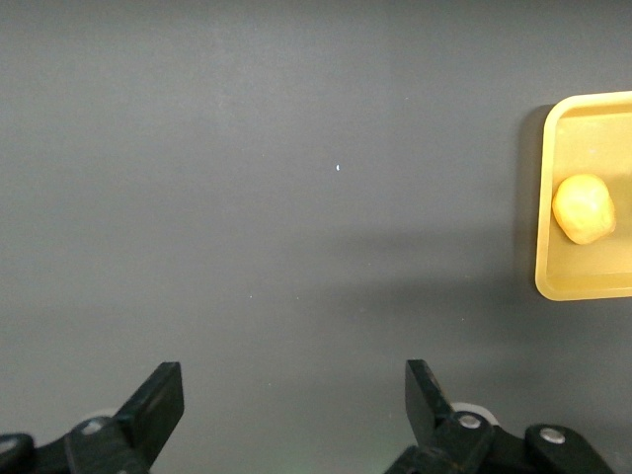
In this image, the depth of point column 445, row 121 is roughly 49.1 cm.
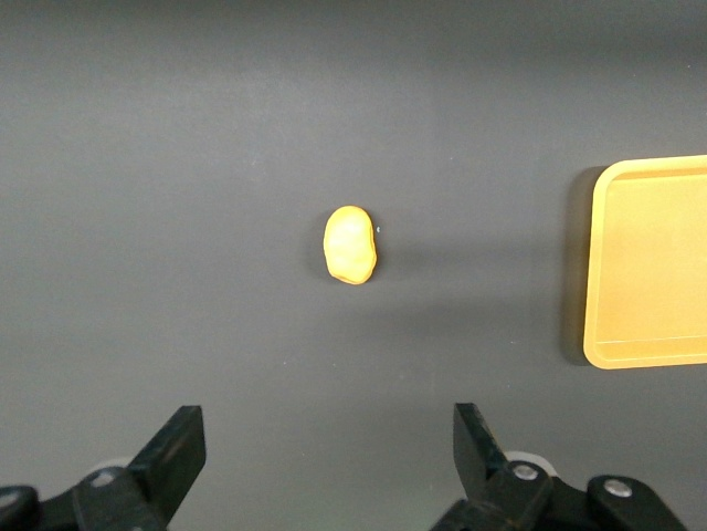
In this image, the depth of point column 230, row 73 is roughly 49.4 cm.
